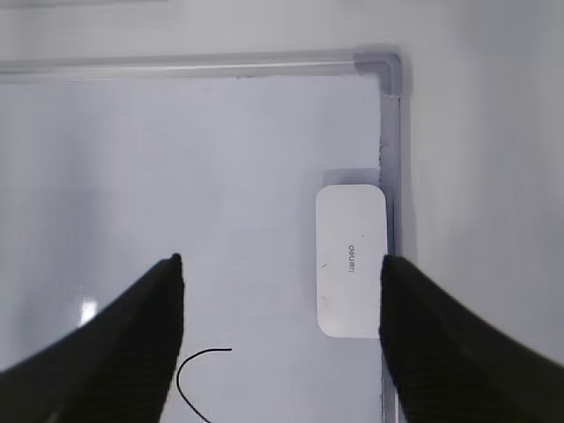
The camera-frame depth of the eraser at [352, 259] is 0.379m.
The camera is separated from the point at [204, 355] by 0.411m.
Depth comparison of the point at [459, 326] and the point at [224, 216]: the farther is the point at [224, 216].
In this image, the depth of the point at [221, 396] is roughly 0.403m.
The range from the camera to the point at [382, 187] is 0.411m.
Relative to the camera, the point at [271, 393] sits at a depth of 0.397m.
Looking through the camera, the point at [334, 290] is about 0.379m away.
